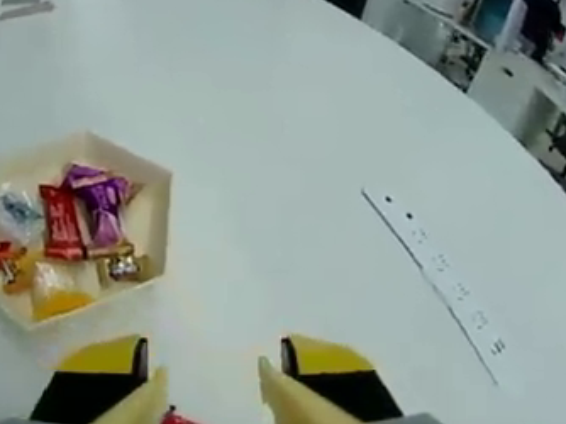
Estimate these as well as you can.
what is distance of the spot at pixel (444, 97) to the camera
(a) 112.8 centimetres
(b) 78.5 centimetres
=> (b)
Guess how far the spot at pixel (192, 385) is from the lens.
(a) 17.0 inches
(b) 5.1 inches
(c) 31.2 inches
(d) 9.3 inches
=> (d)
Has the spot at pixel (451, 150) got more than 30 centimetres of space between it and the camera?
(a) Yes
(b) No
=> (a)
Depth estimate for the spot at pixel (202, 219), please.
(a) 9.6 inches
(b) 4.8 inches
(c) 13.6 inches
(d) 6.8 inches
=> (c)
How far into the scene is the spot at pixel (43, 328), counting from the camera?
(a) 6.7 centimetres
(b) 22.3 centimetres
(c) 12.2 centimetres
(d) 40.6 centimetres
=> (b)
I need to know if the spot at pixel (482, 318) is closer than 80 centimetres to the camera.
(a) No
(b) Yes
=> (b)
